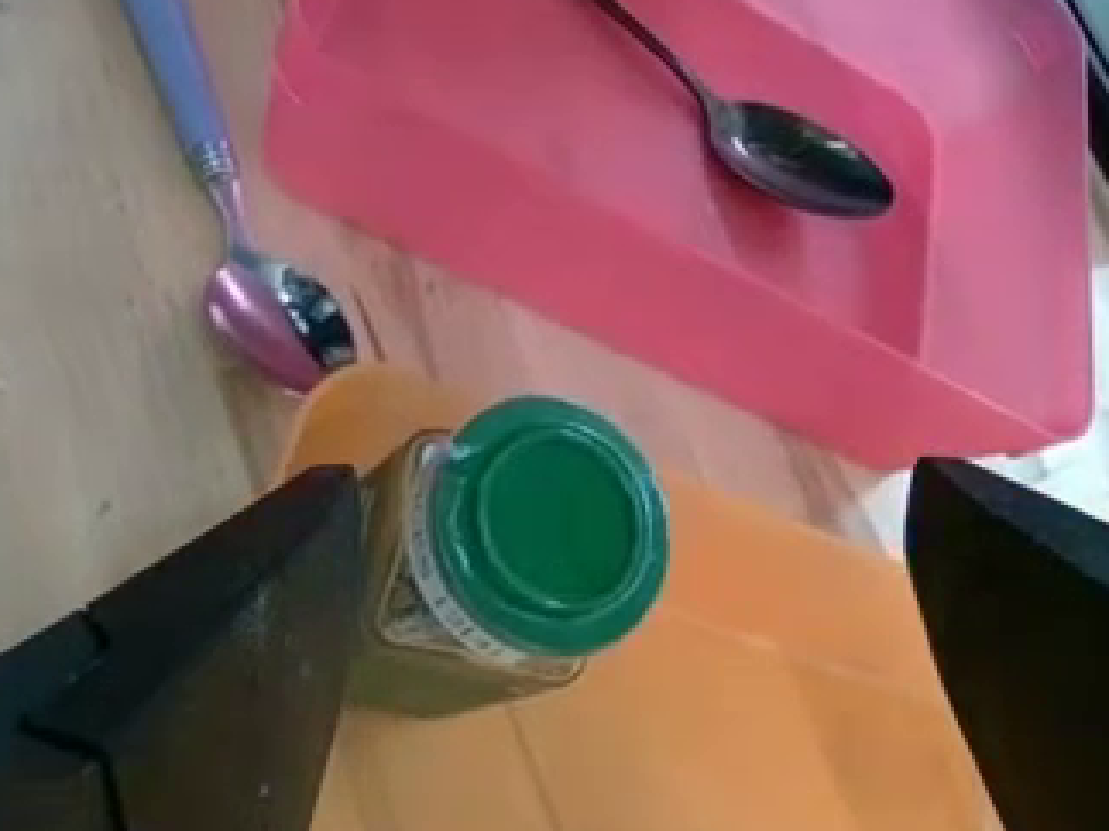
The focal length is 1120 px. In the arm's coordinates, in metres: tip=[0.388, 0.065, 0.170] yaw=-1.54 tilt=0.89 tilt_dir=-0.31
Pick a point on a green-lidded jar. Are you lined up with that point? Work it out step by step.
Green-lidded jar: pixel (537, 540)
Where the gripper would land if it went straight down: (307, 733)
Error right in the image ≈ 0.016 m
Error up in the image ≈ 0.020 m
Image right, in the arm's axes = (cos(yaw), sin(yaw)) = (cos(-1.54), sin(-1.54)) = (0.031, -1.000)
Image up, in the arm's axes = (-sin(yaw), cos(yaw)) = (1.000, 0.031)
Move = error right × image right + error up × image up = 0.016 × (0.031, -1.000) + 0.020 × (1.000, 0.031) = (0.020, -0.015) m
Goal = tip + move = (0.388, 0.065) + (0.020, -0.015) = (0.408, 0.050) m
Length of the move = √(0.020² + (-0.015)²) = 0.025 m
Lined up (within 0.02 m)? 0.025 ≥ 0.02, so no
